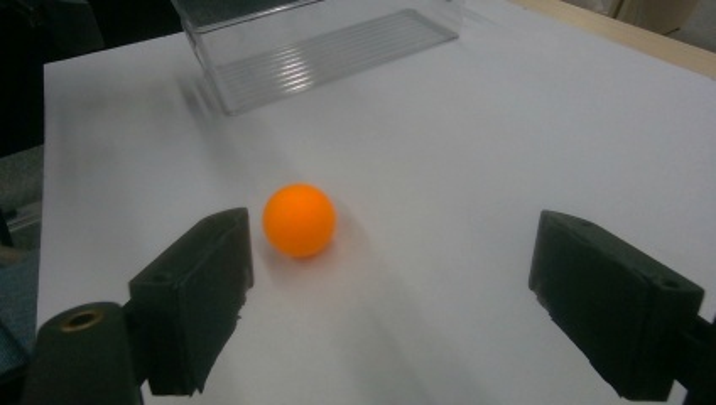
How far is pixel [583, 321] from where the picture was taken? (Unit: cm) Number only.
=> 7.9
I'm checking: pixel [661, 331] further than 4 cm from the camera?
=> Yep.
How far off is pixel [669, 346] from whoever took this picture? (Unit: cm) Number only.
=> 6.4
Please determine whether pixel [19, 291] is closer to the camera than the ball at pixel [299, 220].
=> Nope.
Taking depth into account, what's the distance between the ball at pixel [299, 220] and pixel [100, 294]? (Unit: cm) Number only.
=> 12.3
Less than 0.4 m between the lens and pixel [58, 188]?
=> Yep.
